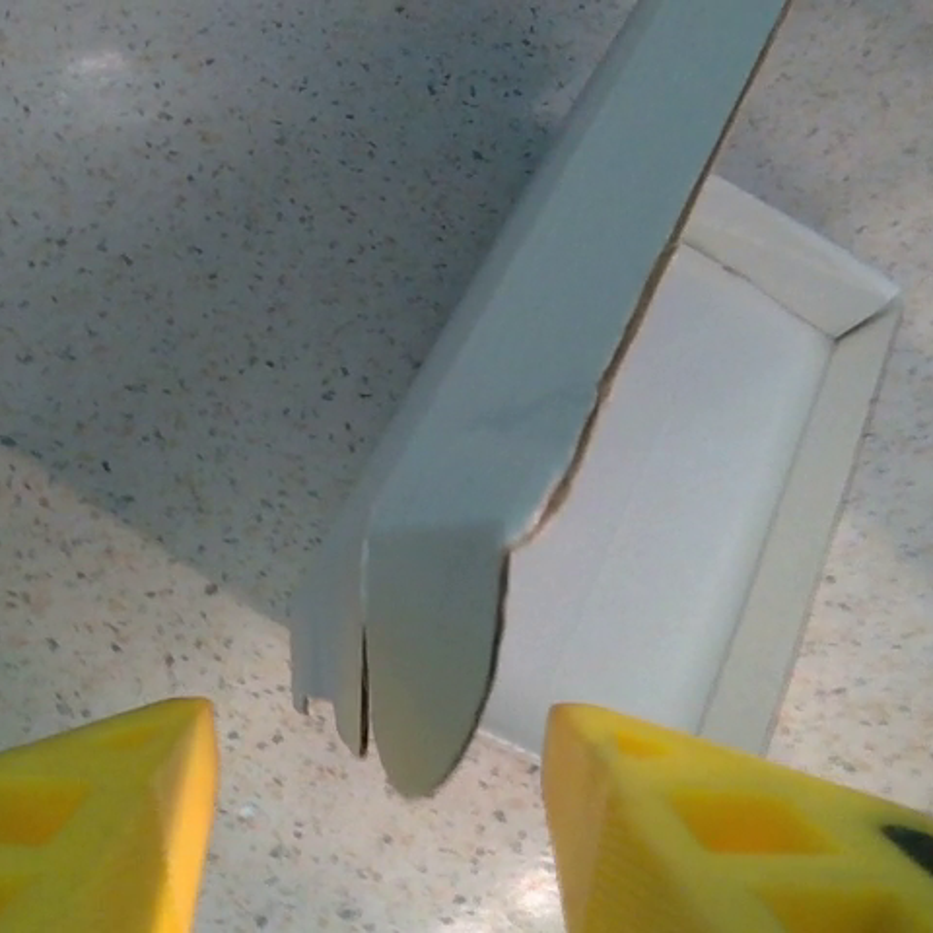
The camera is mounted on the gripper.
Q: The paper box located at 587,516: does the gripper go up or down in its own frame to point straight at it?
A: You'd move down.
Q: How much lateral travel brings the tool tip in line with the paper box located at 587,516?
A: Estimate: 6.8 centimetres to the right.
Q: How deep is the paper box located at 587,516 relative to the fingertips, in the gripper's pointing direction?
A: Roughly 15.0 centimetres.
